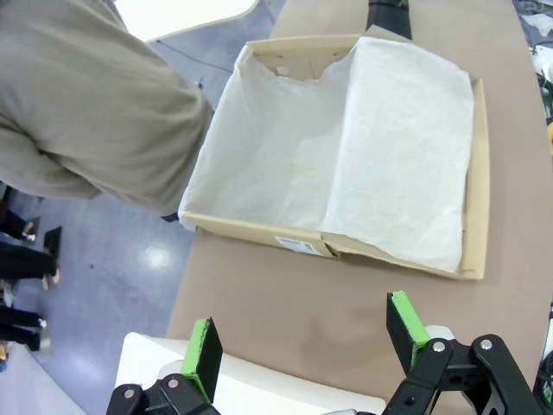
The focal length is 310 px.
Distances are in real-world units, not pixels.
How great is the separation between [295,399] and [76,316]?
235.4cm

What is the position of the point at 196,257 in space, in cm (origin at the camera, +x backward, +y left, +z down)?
(-54.1, 14.2, 7.9)

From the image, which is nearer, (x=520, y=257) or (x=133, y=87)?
(x=520, y=257)

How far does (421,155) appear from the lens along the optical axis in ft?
1.316

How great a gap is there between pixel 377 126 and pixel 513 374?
0.370 m

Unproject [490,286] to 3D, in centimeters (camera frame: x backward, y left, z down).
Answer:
(-36.2, -30.0, 10.4)

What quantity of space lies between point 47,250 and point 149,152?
256.5cm

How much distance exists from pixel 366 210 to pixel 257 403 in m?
0.252

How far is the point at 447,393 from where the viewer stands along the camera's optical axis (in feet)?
1.100

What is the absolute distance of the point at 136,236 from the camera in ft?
6.357

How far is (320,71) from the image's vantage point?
0.544m

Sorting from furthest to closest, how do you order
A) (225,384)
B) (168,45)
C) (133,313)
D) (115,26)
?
(168,45), (133,313), (115,26), (225,384)

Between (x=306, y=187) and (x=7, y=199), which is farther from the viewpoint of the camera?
(x=7, y=199)

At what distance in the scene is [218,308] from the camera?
0.496 metres

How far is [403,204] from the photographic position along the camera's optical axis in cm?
37.9

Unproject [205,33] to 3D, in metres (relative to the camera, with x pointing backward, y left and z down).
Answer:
(-2.267, 0.594, -1.483)

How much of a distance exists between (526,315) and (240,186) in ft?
1.660

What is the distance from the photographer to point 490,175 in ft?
1.335

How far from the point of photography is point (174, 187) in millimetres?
735

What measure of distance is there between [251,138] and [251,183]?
80 millimetres

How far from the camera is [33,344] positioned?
6.725 ft

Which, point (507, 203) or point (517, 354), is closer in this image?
point (517, 354)

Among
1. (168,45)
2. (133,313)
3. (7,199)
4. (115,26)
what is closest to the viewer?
(115,26)
